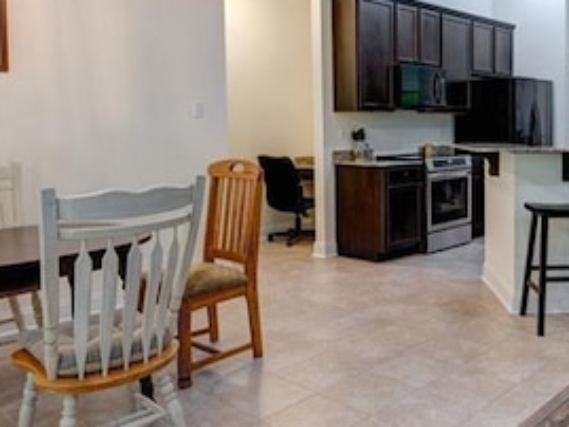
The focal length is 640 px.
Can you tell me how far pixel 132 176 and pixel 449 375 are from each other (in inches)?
96.0

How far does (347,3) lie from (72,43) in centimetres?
247

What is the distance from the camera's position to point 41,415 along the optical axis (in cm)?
277

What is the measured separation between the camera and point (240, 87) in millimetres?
6893

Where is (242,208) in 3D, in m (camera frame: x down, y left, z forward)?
(-0.03, 0.19, 3.16)

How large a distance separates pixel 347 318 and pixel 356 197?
186cm

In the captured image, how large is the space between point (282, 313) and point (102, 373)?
2029mm

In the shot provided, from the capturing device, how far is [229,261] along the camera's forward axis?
10.8 feet

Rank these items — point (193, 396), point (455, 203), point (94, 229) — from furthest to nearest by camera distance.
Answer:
point (455, 203) → point (193, 396) → point (94, 229)

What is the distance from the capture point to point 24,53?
12.5ft

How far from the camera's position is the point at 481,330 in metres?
3.50

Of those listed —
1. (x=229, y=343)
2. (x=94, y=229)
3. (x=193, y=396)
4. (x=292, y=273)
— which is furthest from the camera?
(x=292, y=273)

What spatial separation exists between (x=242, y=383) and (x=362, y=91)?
3.26 meters

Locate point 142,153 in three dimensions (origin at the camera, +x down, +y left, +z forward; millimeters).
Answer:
(-403, 896, 4332)

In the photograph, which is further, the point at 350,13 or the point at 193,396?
the point at 350,13

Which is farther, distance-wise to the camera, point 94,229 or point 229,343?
point 229,343

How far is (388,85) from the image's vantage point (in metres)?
5.72

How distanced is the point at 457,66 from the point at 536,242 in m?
3.18

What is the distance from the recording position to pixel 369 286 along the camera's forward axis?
463 centimetres

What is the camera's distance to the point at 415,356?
3.17 metres

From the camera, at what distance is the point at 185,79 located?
4496mm

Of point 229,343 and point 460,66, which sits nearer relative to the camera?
point 229,343

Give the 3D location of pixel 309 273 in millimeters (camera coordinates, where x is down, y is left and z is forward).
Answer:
(475, -230, 5145)
